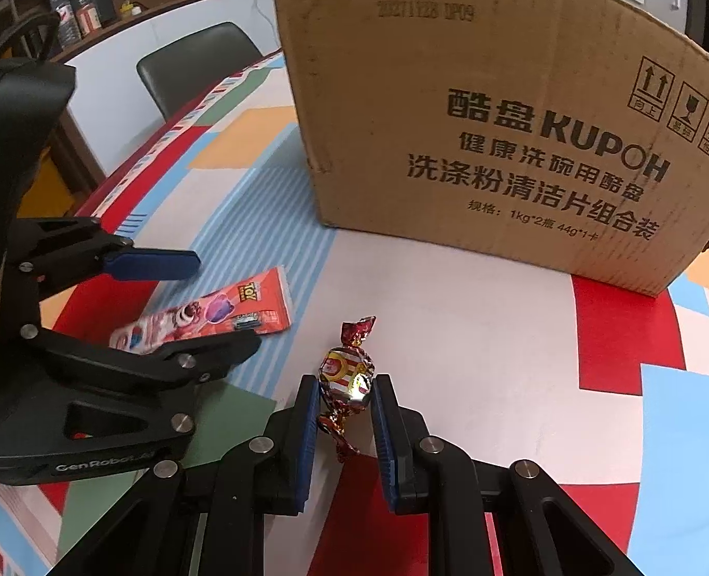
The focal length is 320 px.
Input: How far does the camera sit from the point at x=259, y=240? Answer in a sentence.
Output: In camera coordinates, the point at x=259, y=240 has a depth of 19.3 cm.
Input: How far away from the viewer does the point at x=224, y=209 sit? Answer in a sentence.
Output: The point at x=224, y=209 sits 21.7 cm from the camera.
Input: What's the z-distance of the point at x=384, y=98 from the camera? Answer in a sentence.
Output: The distance between the lens and the point at x=384, y=98 is 11.0 cm.
